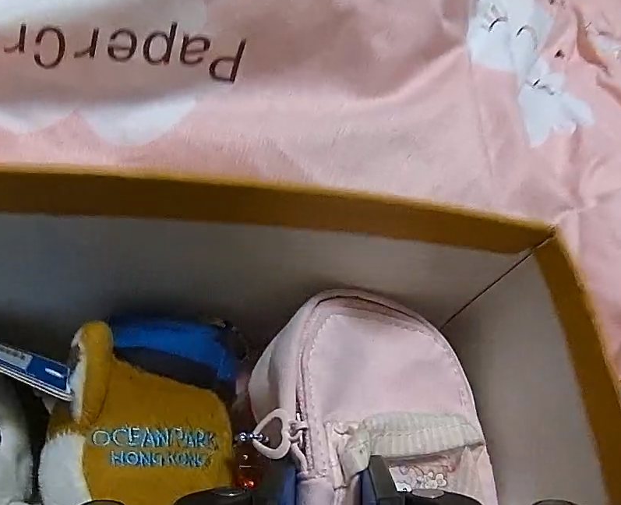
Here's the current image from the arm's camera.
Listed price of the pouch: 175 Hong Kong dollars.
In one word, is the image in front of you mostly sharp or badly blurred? Sharp
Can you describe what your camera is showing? An open box with yellow-brown edges sits on pink printed fabric and holds a small pale pink backpack-shaped pouch and a brown plush item embroidered with 'Ocean Park Hong Kong', with gripper tips at the bottom edge.
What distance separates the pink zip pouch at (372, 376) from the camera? The distance between the lens and the pink zip pouch at (372, 376) is 6.3 inches.
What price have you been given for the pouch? 175 Hong Kong dollars
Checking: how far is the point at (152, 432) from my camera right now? Along the camera's viewing axis, the point at (152, 432) is 5.5 inches out.
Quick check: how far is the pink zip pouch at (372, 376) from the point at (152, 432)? The distance separating the pink zip pouch at (372, 376) and the point at (152, 432) is roughly 2.5 inches.
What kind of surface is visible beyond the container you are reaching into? A pink printed cloth
